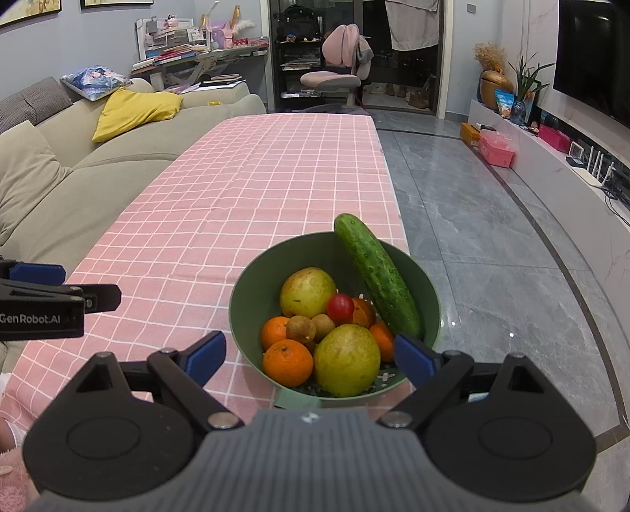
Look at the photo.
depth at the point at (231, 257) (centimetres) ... 44
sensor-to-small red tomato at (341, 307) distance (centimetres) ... 29
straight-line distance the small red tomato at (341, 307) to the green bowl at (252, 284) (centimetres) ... 10
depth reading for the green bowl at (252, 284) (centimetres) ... 31
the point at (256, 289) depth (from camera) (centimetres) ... 31
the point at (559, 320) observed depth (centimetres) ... 77
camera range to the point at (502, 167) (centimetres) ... 170
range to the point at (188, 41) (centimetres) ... 173
